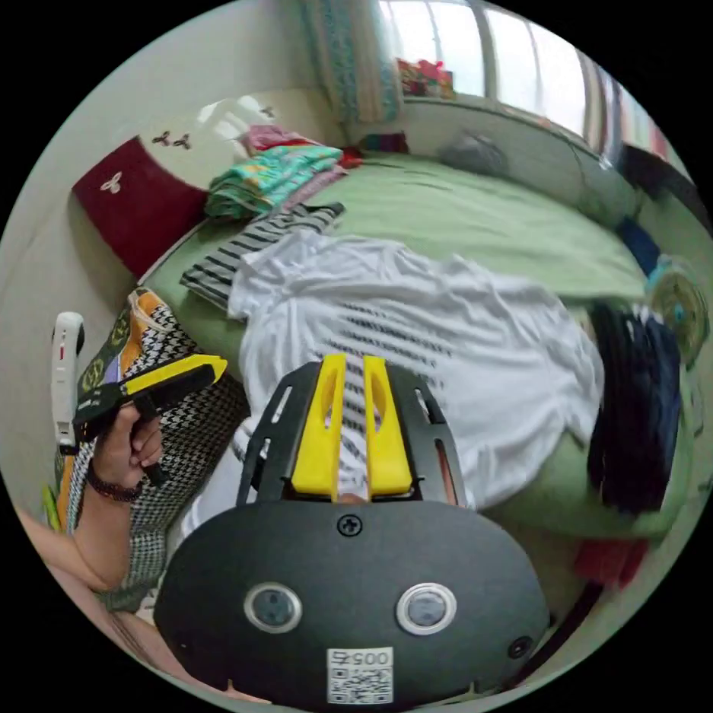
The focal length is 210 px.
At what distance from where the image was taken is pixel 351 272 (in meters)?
0.405

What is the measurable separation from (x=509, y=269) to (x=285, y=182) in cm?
77.6

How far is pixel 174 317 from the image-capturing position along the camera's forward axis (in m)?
0.478

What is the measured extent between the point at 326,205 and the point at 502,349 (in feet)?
1.814

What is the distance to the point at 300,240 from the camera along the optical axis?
0.445 m

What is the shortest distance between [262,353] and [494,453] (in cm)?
40.1

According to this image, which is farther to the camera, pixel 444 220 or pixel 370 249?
pixel 444 220

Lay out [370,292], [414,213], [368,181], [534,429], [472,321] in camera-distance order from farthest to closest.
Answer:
1. [368,181]
2. [414,213]
3. [370,292]
4. [472,321]
5. [534,429]

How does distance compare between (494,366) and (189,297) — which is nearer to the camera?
(494,366)

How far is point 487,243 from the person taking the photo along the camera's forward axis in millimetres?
437

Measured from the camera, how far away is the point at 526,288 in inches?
12.79

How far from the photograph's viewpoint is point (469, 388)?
0.274m

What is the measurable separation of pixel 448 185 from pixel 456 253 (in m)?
0.598

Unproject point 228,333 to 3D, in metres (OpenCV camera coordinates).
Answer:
(-0.273, -0.050, 0.407)

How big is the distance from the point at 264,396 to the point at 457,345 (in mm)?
329

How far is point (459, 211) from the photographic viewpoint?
21.02 inches

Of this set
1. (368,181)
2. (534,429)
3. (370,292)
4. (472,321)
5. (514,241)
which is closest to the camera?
(534,429)

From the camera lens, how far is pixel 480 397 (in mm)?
264

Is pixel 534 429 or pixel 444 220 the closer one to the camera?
pixel 534 429

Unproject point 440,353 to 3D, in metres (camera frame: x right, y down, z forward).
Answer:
(0.126, -0.005, 0.307)

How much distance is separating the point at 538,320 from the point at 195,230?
1.181 meters

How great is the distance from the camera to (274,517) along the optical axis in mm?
44

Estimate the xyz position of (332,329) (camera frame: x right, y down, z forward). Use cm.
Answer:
(-4.2, -4.8, 36.4)
